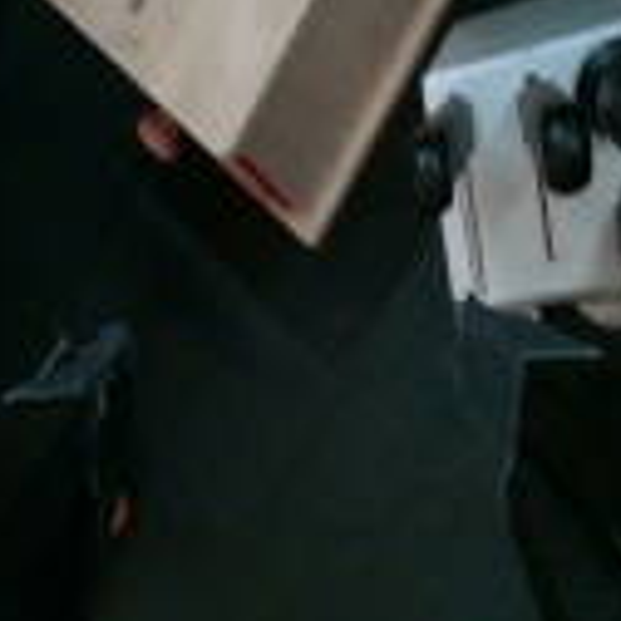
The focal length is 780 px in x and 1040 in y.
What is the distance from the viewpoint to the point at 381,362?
39.1 cm

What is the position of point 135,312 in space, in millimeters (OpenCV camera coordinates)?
(-103, 1, 451)

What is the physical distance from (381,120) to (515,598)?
0.185 meters

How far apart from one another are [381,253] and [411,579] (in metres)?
0.120

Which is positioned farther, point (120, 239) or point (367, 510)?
point (120, 239)

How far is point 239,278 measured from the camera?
16.92 inches

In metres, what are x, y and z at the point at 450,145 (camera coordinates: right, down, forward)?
(0.039, -0.035, 0.220)

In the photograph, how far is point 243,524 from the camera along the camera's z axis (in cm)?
40.3

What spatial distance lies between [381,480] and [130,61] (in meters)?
0.189

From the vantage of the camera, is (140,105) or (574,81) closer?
(574,81)

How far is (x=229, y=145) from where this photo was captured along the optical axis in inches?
12.27

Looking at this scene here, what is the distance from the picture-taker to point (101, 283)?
46.4 cm

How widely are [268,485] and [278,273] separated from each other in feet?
0.278

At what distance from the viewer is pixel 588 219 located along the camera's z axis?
0.836 feet

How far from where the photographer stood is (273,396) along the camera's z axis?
16.12 inches

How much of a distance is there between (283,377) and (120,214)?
0.450ft

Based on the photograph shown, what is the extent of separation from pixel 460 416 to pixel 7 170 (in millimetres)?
327

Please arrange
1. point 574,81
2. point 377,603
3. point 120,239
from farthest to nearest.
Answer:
point 120,239, point 377,603, point 574,81

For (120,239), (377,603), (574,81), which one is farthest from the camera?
(120,239)

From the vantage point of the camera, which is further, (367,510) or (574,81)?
(367,510)

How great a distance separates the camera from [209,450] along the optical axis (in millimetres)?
418

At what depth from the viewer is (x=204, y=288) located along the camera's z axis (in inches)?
17.19

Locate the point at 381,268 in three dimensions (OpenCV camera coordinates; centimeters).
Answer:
(3.6, -1.6, 40.0)
